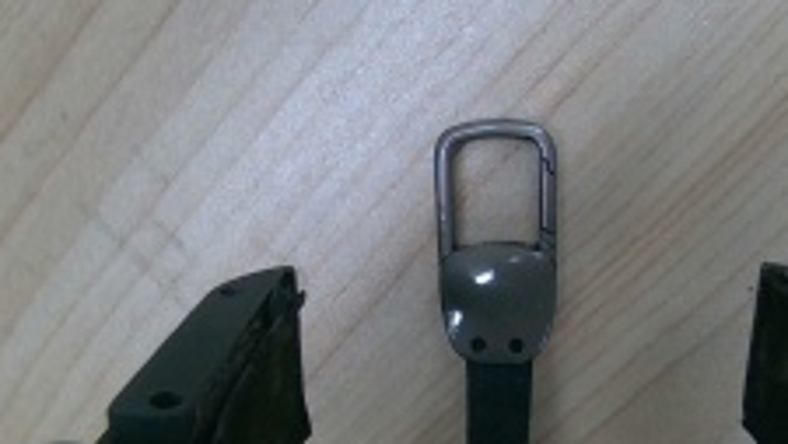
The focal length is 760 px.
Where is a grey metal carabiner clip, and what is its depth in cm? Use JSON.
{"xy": [495, 274], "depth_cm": 13.3}
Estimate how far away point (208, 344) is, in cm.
8.0
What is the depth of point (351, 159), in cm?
14.0
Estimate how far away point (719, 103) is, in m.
0.130
